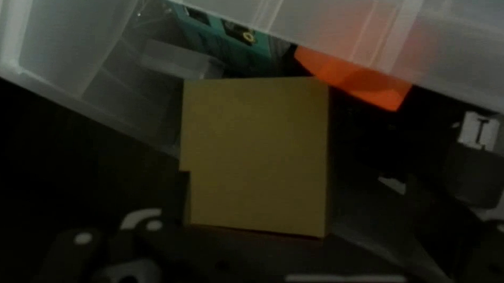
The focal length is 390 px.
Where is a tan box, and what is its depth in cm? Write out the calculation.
Pixel: (257, 159)
Opposite edges: (251, 229), (257, 79)
Apparent size = sqrt((257 - 251)^2 + (229 - 79)^2) = 150 px
Physical size: about 9.6 cm
Distance from the camera = focal length * physical size / apparent size = 390 * 9.6 / 150 = 25.0 cm
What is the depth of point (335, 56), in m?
0.145
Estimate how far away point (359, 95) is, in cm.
14.7
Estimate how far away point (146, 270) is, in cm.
11.3
